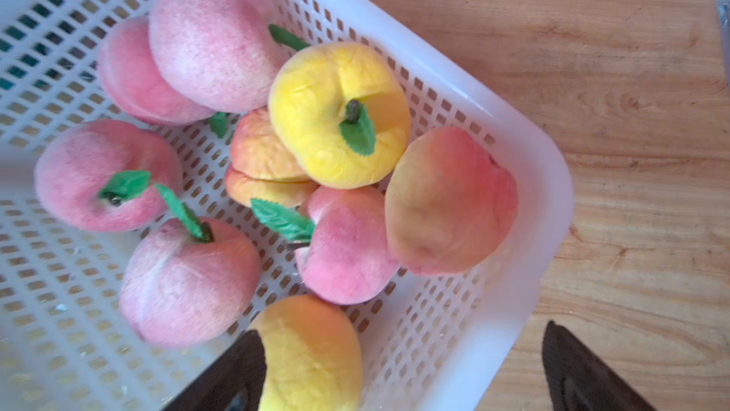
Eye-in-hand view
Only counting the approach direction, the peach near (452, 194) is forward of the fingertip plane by 0.060 m.
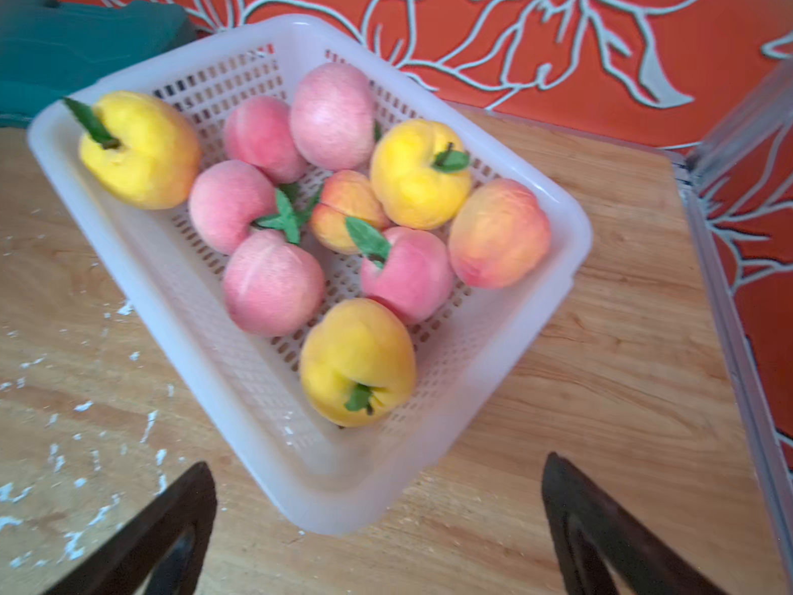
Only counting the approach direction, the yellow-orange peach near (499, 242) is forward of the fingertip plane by 0.155 m.
